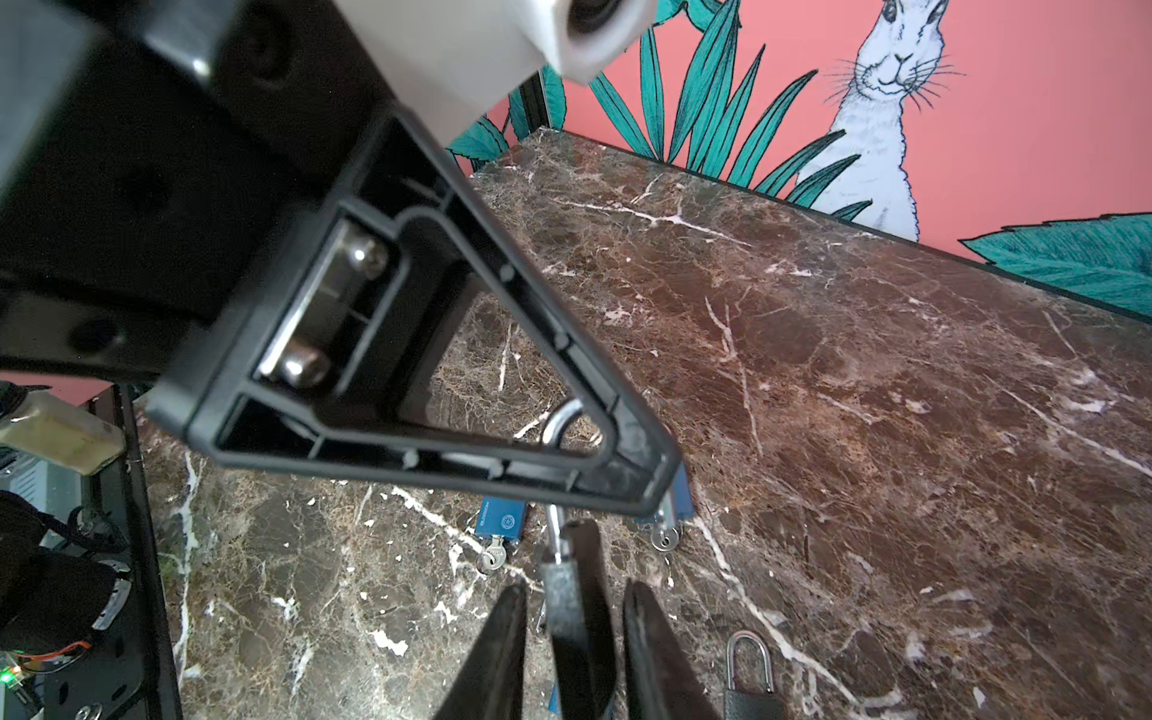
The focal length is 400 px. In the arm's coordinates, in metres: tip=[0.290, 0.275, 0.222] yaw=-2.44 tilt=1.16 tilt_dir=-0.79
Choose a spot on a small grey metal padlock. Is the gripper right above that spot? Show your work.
Small grey metal padlock: pixel (560, 585)
Spot straight below the gripper: (566, 604)
Gap right in the picture ≈ 0.001 m
Gap up in the picture ≈ 0.002 m
Picture right, in the arm's axes = (cos(yaw), sin(yaw)) = (cos(-2.44), sin(-2.44)) = (-0.764, -0.645)
Picture up, in the arm's axes = (-sin(yaw), cos(yaw)) = (0.645, -0.764)
Move = gap right × picture right + gap up × picture up = 0.001 × (-0.764, -0.645) + 0.002 × (0.645, -0.764) = (0.001, -0.002) m
Goal = tip + move = (0.290, 0.275) + (0.001, -0.002) = (0.291, 0.273) m
Length of the move = √(0.001² + (-0.002)²) = 0.002 m
Lined up (within 0.02 m)? 0.002 < 0.02, so yes
